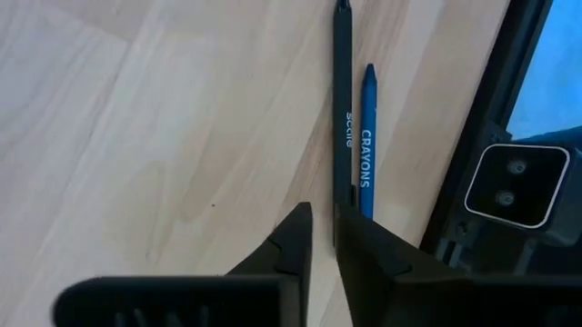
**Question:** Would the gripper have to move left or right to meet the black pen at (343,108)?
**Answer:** right

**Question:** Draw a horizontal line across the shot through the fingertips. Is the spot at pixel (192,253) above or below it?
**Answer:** below

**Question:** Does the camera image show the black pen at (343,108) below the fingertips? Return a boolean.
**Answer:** false

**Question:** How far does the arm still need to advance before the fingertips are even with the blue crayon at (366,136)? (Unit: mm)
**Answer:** approx. 60 millimetres

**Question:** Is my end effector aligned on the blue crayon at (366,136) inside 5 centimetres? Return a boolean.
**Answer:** true

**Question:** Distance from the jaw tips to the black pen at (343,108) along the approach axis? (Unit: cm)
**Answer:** approx. 5.9 centimetres

